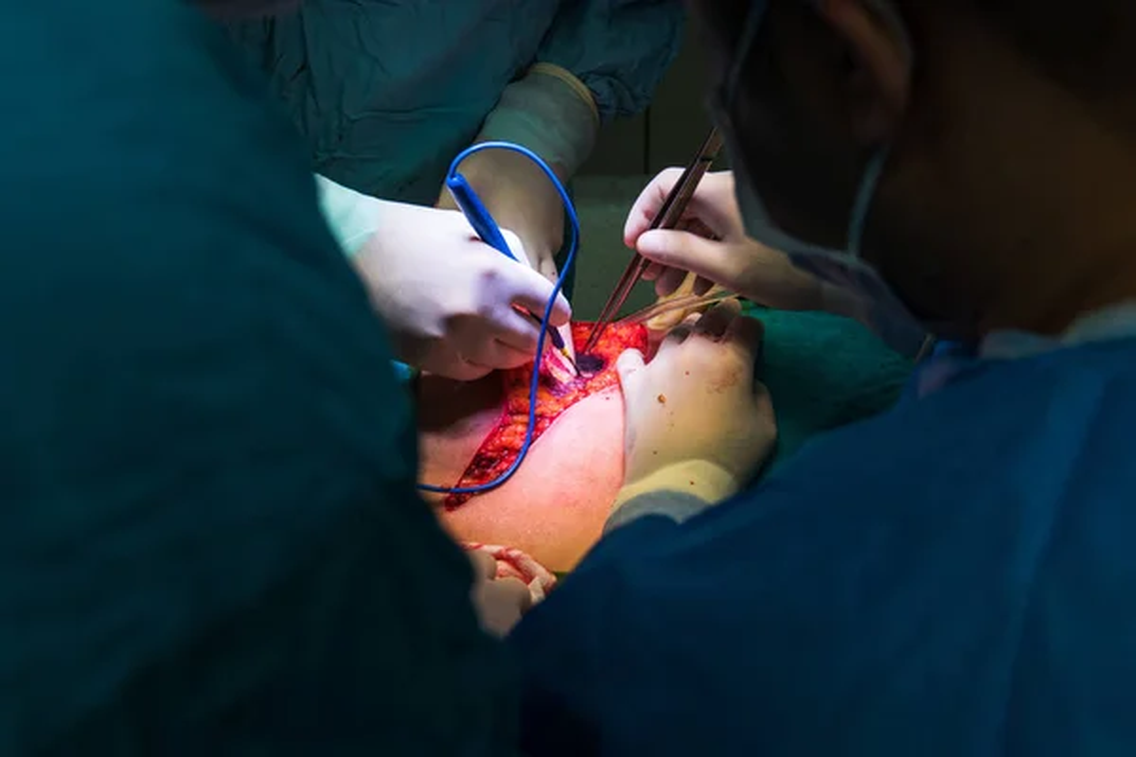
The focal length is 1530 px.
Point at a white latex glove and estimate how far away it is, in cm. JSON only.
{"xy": [720, 250], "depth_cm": 97.5}
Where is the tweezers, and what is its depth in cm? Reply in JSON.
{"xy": [659, 222], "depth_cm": 101.0}
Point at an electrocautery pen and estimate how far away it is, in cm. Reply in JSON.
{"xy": [495, 241], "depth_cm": 100.0}
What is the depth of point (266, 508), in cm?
51.5
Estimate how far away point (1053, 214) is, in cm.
65.3
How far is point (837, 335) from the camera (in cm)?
100.6
